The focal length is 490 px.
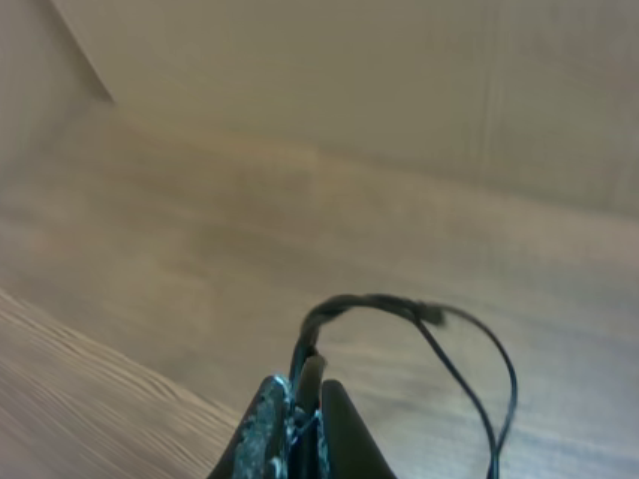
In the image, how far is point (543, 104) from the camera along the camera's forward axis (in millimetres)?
500

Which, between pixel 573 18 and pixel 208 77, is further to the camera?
pixel 208 77

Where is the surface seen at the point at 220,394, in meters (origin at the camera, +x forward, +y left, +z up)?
(0.529, 0.107, -0.168)

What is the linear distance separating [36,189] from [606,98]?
0.82 meters

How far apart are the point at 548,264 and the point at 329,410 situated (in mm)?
525

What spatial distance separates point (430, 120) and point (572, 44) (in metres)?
0.18

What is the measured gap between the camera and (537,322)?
0.50 meters

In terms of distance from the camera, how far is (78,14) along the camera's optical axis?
28.92 inches

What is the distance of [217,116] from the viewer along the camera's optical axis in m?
0.78

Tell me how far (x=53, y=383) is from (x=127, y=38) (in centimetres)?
50.3

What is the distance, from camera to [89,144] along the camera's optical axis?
2.745 ft

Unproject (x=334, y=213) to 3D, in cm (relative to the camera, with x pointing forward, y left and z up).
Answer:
(63.9, -1.9, 3.5)

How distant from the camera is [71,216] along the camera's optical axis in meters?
0.74

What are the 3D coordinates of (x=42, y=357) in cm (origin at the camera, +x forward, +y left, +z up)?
(60.4, 34.7, -14.7)

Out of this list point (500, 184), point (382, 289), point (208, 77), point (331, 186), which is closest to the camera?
point (382, 289)

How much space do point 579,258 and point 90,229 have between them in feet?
2.15

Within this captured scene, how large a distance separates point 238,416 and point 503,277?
1.060 feet

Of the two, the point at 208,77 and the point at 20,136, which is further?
the point at 20,136

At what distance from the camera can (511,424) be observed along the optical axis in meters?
0.46

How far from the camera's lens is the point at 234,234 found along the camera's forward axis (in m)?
0.65

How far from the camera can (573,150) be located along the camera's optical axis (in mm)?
529

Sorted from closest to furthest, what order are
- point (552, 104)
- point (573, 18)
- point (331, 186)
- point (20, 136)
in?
point (573, 18), point (552, 104), point (331, 186), point (20, 136)

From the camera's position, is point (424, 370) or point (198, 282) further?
point (198, 282)
